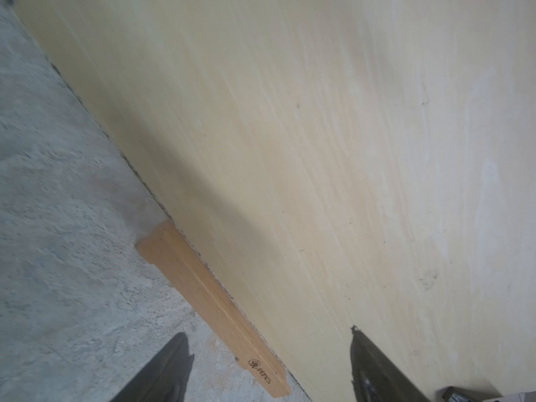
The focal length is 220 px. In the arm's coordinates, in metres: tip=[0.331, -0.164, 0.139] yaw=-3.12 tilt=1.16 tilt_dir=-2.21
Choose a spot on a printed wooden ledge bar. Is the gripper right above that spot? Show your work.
Printed wooden ledge bar: pixel (214, 310)
Spot straight below the gripper: (128, 321)
Offset right in the picture ≈ 0.069 m
Offset up in the picture ≈ 0.005 m
Picture right, in the arm's axes = (cos(yaw), sin(yaw)) = (cos(-3.12), sin(-3.12)) = (-1.000, -0.022)
Picture up, in the arm's axes = (-sin(yaw), cos(yaw)) = (0.022, -1.000)
Move = offset right · picture right + offset up · picture up = 0.069 · (-1.000, -0.022) + 0.005 · (0.022, -1.000) = (-0.069, -0.007) m
Target = tip + move = (0.331, -0.164) + (-0.069, -0.007) = (0.262, -0.171) m
Distance to move = √((-0.069)² + (-0.007)²) = 0.069 m
Lined up (within 0.02 m)? 0.069 ≥ 0.02, so no
